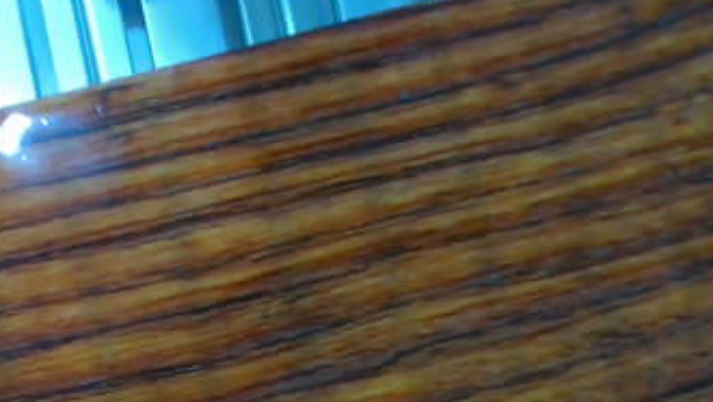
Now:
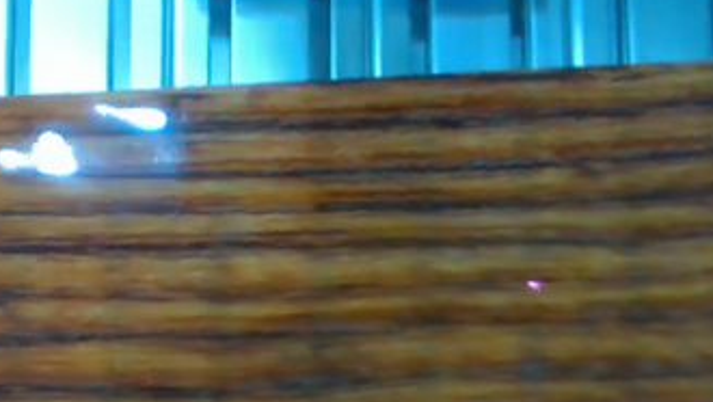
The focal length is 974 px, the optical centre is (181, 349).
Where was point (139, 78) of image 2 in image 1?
[65, 81]
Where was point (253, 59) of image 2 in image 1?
[171, 41]
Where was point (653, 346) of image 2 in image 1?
[597, 233]
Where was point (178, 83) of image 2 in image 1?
[104, 77]
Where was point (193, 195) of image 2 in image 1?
[142, 182]
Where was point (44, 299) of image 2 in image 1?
[20, 310]
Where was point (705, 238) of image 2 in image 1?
[622, 123]
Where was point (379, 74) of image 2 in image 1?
[292, 32]
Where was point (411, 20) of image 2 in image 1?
out of view
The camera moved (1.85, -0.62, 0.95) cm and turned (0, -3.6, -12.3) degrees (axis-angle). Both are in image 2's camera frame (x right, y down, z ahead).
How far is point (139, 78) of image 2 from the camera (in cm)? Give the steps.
Same point in image 1: (65, 81)
Lens distortion: small
With the camera's turn undone = (65, 81) rotated by (0, 3.6, 12.3) degrees = (186, 70)
Shift in x = 186 − 139 = 47 px
Pixels from centre = 186 − 181 = 5 px
Depth = (focal length × move right − pixels from centre × move ahead) / shift = (974 × 1.85 − 5 × 0.95) / 47 = (1801.9 − 4.75) / 47 = 1797.15 / 47 = 38.2 cm
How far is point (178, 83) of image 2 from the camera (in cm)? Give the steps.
Same point in image 1: (104, 77)
Lens distortion: small
With the camera's turn undone = (104, 77) rotated by (0, 3.6, 12.3) degrees = (224, 74)
Shift in x = 224 − 178 = 46 px
Pixels from centre = 224 − 181 = 43 px
Depth = (focal length × move right − pixels from centre × move ahead) / shift = (974 × 1.85 − 43 × 0.95) / 46 = (1801.9 − 40.85) / 46 = 1761.05 / 46 = 38.3 cm
